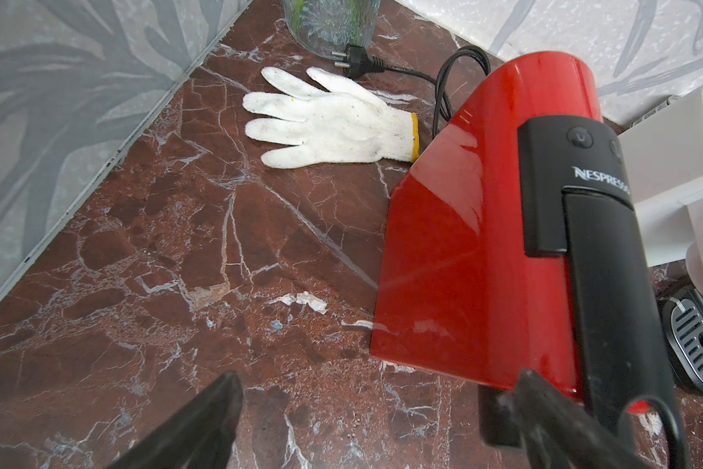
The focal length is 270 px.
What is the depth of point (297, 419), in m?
0.236
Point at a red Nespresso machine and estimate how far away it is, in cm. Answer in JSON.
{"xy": [515, 279], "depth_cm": 12.5}
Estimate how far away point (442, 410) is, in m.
0.269
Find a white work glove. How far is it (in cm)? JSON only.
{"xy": [340, 125], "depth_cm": 33.4}
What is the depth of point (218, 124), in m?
0.302
